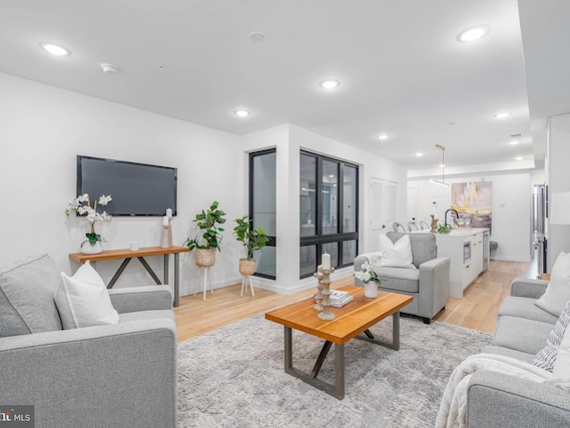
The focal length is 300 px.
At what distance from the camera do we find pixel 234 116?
403 centimetres

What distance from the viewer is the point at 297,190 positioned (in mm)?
4476

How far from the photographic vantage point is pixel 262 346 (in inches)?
102

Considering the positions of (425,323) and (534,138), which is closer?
(425,323)

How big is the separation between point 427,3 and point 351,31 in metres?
0.51

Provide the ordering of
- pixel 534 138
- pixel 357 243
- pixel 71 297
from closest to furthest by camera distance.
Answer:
pixel 71 297 < pixel 534 138 < pixel 357 243

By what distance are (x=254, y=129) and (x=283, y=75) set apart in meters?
1.86

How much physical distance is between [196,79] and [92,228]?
6.46 ft

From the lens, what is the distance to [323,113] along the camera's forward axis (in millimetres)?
3899

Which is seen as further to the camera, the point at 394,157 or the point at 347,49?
the point at 394,157

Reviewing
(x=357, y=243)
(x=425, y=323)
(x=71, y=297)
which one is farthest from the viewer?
(x=357, y=243)

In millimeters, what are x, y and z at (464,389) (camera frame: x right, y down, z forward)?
(679, 664, 1128)

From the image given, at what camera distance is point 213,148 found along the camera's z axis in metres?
4.60

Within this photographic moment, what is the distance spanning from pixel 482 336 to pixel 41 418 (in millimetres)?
3239

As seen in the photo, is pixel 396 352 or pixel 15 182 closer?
pixel 396 352

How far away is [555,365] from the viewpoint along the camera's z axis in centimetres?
115

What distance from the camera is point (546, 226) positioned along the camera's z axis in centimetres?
394

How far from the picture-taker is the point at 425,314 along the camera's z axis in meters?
3.06

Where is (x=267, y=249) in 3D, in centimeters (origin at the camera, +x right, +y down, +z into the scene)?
(-28, 57, 489)

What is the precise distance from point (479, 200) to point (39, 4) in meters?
9.08

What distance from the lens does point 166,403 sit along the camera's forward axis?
54.9 inches

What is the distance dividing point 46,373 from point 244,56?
8.03 feet

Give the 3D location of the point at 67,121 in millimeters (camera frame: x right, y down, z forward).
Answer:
(-2334, -990, 3210)
